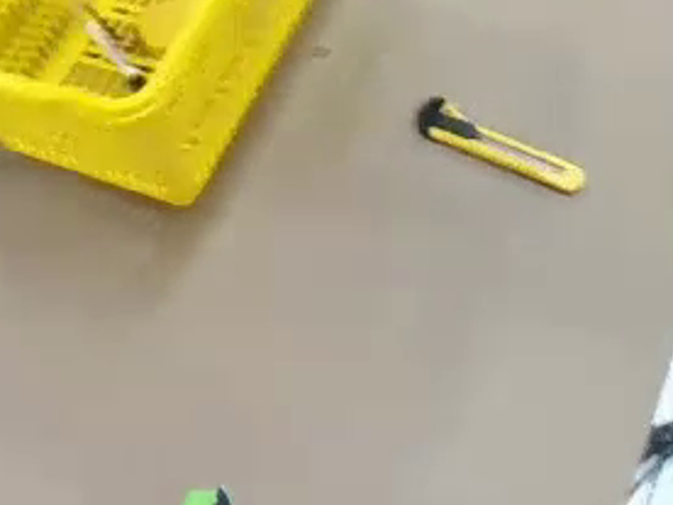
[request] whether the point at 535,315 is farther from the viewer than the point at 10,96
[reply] Yes.
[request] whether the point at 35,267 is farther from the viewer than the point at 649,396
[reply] Yes.
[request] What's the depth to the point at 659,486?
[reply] 68.4 cm.
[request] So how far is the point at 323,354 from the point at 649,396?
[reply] 23.3 cm.
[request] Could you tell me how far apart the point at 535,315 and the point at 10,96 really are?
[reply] 38.8 cm.
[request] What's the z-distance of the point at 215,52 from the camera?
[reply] 59.7 cm.
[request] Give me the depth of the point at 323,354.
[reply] 62.5 cm.
